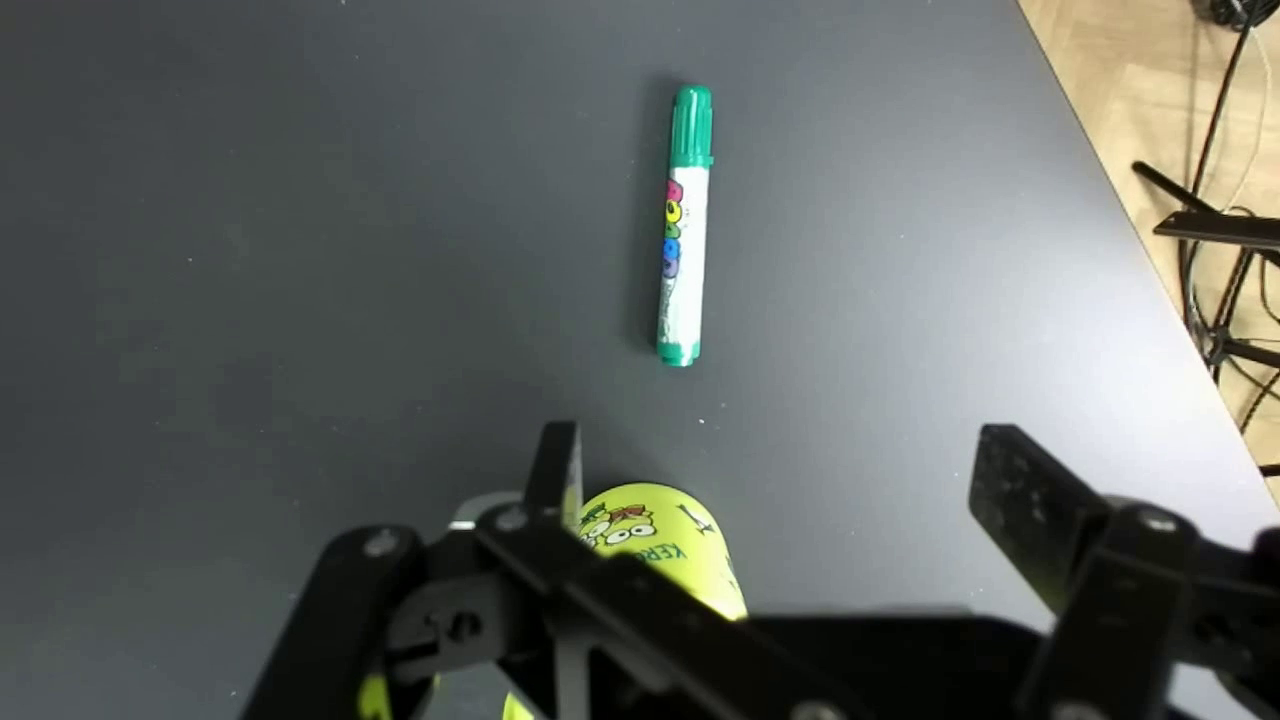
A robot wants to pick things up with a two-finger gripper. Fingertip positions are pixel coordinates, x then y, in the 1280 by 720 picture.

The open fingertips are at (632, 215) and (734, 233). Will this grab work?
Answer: Yes

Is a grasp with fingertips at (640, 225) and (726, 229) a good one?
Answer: Yes

